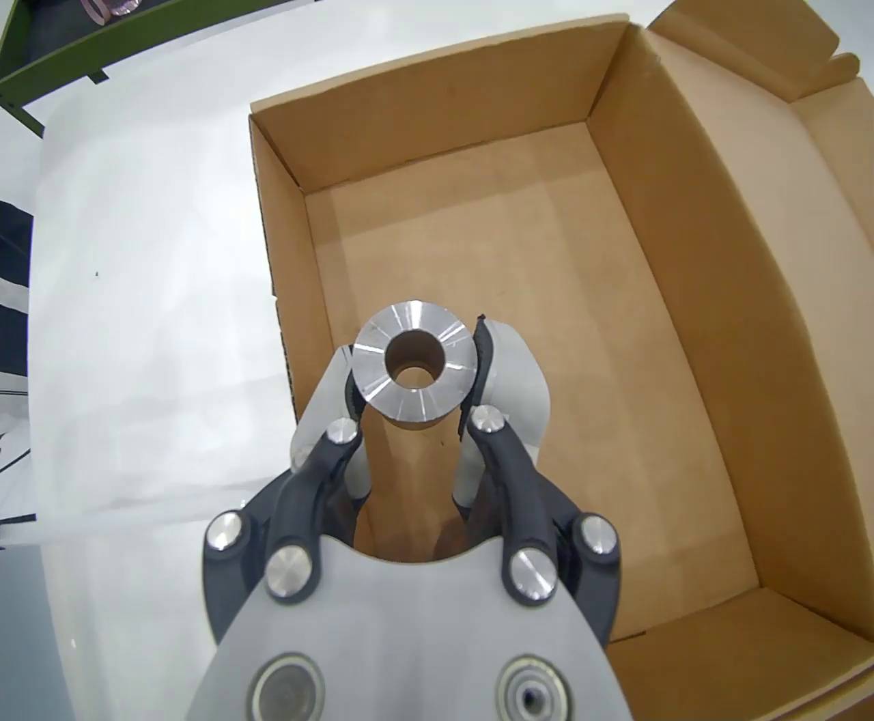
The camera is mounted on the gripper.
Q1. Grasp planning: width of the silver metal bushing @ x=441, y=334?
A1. 4.1 cm

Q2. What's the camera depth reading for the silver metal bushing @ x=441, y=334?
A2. 11.2 cm

